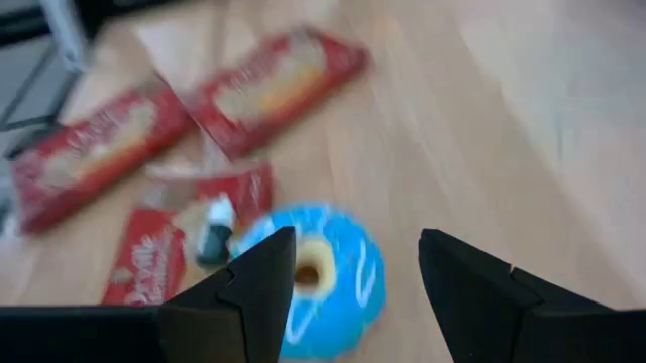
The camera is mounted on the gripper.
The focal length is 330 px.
Determine whether the red popcorn packet at pixel (252,100) is positioned to the right of the gripper in the frame. Reply YES or NO. NO
What 3D move, in the hand's own frame, puts the fingertips on the donut? Give it in centimetres. Reply in plain English. Should be 0.3 cm to the left, 4.7 cm down and 3.2 cm forward.
Please report the up or down distance, in the wrist camera image, between the gripper's pointing line and the red popcorn packet at pixel (252,100). Give it in centimetres. Reply in plain English. Approximately 2.5 cm up.
how far forward must the claw go to be level with the red popcorn packet at pixel (252,100)
Give it in centimetres. Reply in plain English. Close to 18.5 cm.
